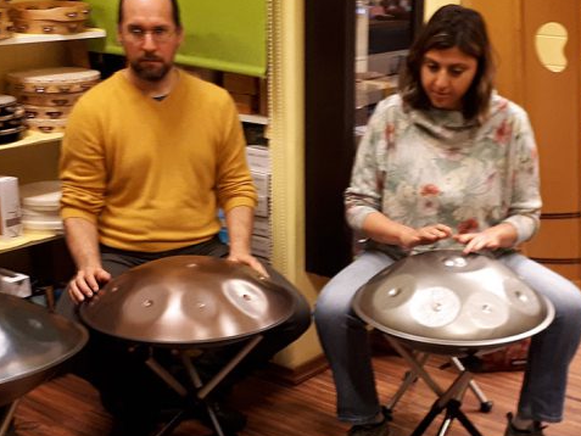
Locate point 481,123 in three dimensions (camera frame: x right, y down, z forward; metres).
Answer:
(0.59, -0.29, 2.83)

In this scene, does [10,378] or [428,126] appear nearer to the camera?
[10,378]

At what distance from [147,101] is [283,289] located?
31.7 inches

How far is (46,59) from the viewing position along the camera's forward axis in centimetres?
368

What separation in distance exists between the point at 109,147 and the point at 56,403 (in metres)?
0.94

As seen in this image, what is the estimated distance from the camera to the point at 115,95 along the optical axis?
2.95 meters

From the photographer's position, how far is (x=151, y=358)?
267 cm

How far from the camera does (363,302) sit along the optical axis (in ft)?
7.56

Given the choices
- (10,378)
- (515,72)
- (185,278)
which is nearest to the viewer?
(10,378)

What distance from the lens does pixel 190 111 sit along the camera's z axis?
300cm

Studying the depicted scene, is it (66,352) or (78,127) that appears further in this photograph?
(78,127)

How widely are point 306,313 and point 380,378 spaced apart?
50cm

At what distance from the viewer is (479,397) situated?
3.10 metres

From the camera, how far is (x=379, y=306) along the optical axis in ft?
7.39

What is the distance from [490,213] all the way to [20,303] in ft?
4.69

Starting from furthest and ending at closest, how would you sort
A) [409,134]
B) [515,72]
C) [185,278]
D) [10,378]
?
1. [515,72]
2. [409,134]
3. [185,278]
4. [10,378]

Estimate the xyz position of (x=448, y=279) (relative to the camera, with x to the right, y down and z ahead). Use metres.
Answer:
(0.39, 0.15, 2.26)

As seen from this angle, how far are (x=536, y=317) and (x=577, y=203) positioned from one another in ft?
4.55

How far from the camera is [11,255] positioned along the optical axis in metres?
3.58

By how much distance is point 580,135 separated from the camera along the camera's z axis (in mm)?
3432

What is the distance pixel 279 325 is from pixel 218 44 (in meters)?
1.18

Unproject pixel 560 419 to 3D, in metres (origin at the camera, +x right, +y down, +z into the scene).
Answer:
(0.83, 0.62, 2.73)
